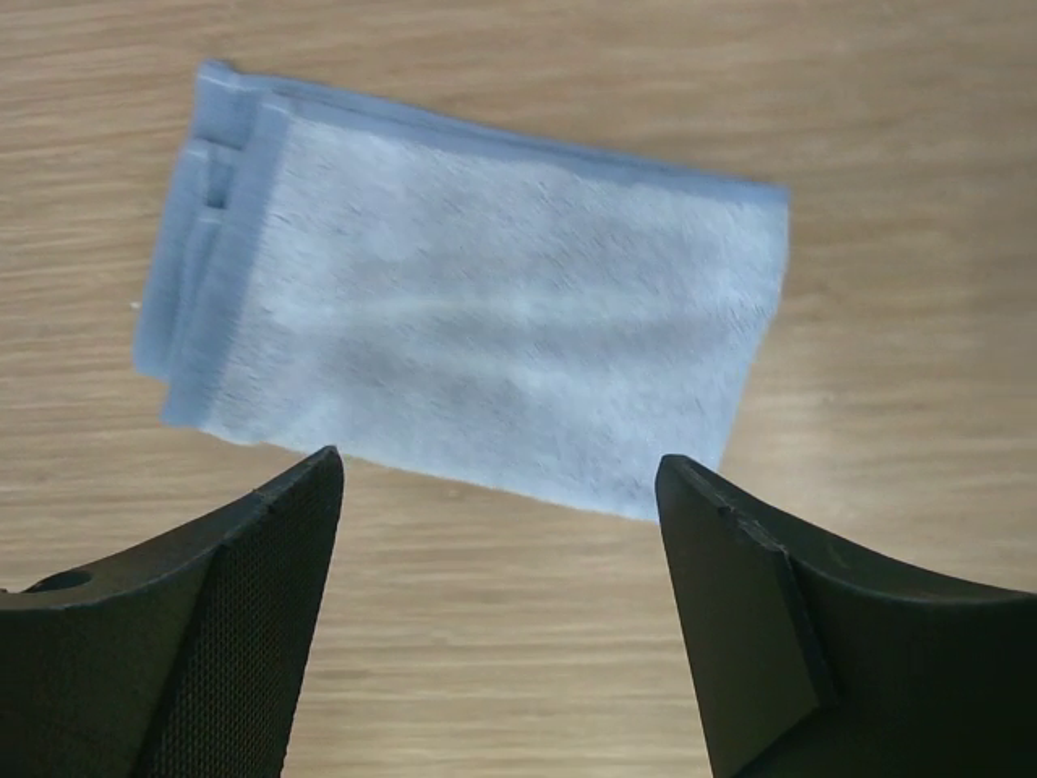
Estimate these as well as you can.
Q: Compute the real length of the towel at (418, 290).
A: around 256 millimeters
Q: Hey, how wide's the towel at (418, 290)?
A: Best guess: 147 millimeters.
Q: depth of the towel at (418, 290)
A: The towel at (418, 290) sits about 267 millimeters away.
